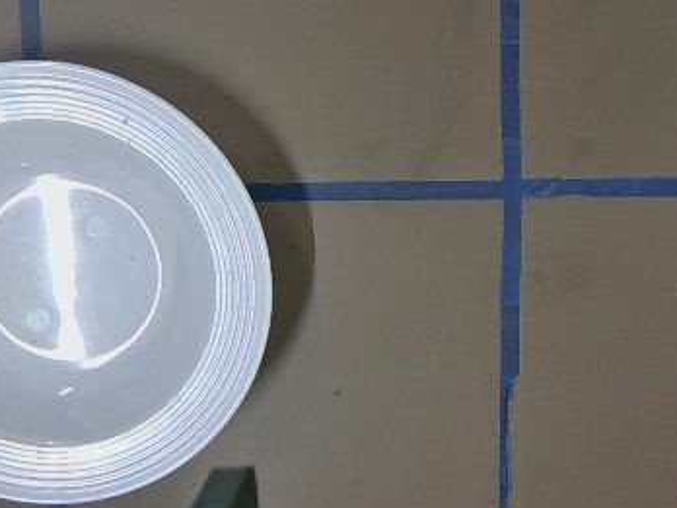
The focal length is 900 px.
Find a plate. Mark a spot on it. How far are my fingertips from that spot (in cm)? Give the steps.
Where the fingertips would meet: at (527, 481), depth: about 16.0 cm
Plate: at (53, 271), depth: about 46.8 cm
Forward = object depth - fingertip depth = 46.8 - 16.0 = 30.8 cm
Right of the fingertips: about -22.3 cm
Down from the fingertips: about 0.2 cm
Straight-line distance = sqrt(forward^2 + right^2 + down^2) = sqrt(30.8^2 + (-22.3)^2 + 0.2^2) = 38.0 cm
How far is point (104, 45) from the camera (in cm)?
45.9
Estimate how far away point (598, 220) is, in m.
0.48
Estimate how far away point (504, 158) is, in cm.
47.2
